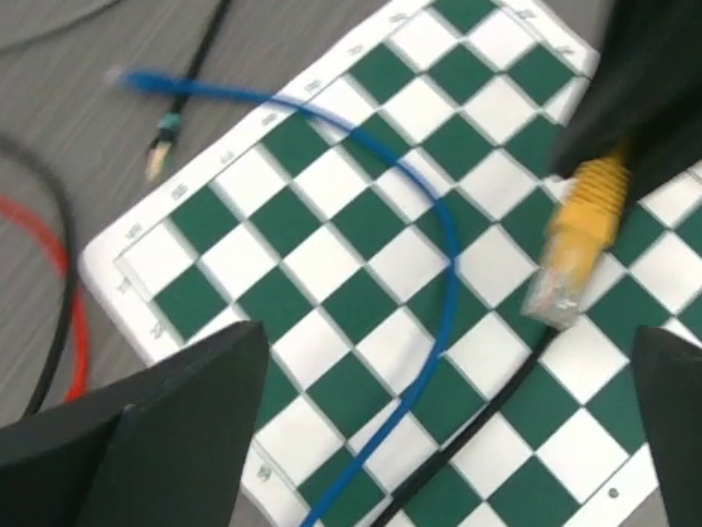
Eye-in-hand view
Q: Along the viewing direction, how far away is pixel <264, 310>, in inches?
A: 15.7in
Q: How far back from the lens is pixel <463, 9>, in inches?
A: 17.0in
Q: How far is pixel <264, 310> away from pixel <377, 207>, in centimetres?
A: 9.2cm
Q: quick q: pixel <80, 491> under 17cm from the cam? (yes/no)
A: yes
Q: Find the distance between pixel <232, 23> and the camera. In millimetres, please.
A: 467mm
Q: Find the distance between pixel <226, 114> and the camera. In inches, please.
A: 17.5in
